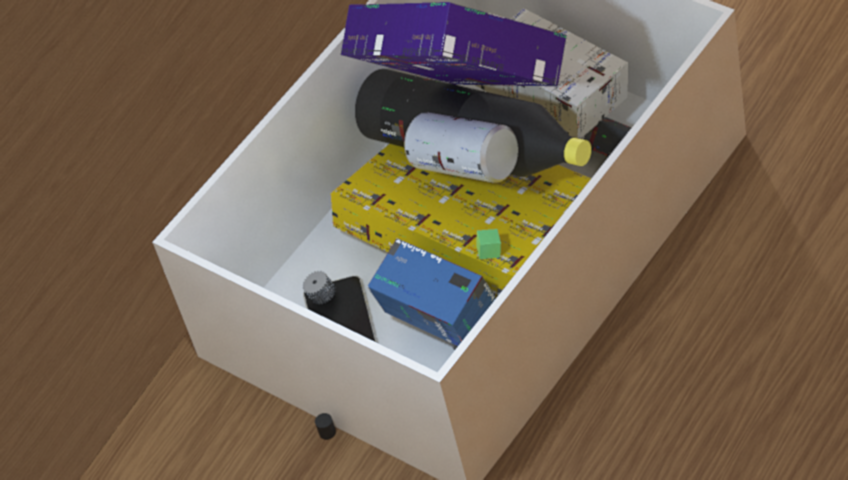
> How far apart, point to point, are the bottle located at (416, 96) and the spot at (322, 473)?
0.47 meters
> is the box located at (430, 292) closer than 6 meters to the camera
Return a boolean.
true
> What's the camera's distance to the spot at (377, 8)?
2.78 meters
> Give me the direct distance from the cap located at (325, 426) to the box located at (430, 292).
0.20 meters
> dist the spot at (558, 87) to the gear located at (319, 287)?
0.37 meters
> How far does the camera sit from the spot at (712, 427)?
2.74 meters
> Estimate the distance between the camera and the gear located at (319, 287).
2.90 meters
